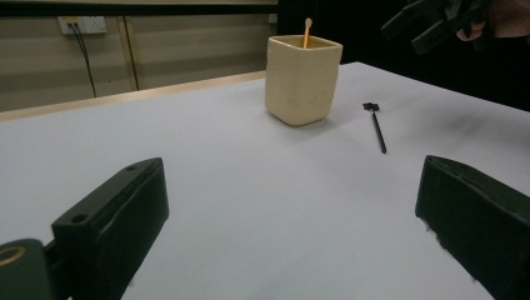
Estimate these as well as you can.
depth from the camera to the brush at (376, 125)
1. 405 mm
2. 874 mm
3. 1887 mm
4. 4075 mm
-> 1
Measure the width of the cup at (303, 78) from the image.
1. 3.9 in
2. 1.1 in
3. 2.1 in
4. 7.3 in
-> 1
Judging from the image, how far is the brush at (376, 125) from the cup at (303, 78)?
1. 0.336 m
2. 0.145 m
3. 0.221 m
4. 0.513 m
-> 2
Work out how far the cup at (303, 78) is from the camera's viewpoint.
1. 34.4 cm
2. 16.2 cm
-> 1
